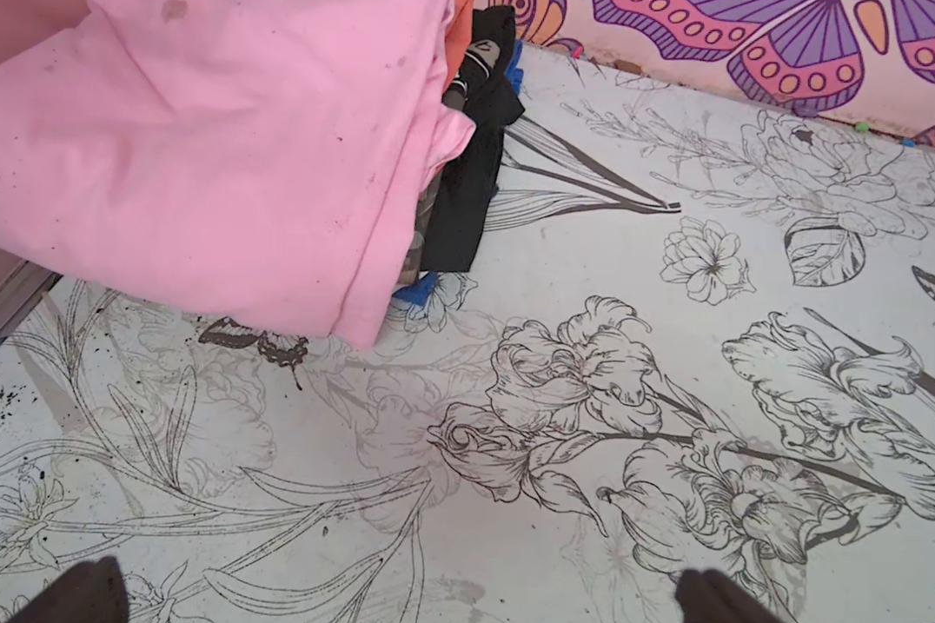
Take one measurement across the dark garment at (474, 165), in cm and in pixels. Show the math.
Physical size ≈ 17.7 cm
Edge pixels: (455, 272), (504, 7)
Size in pixels = sqrt((504 - 455)^2 + (272 - 7)^2) = 269 px
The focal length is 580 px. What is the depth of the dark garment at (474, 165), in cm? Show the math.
Depth = focal length * physical size / size in pixels = 580 * 17.7 / 269 = 38.2 cm
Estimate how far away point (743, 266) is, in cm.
36.0
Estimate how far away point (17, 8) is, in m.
0.35
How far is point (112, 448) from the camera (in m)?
0.29
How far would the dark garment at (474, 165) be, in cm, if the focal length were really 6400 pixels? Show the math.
Depth = focal length * physical size / size in pixels = 6400 * 17.7 / 269 = 421.1 cm
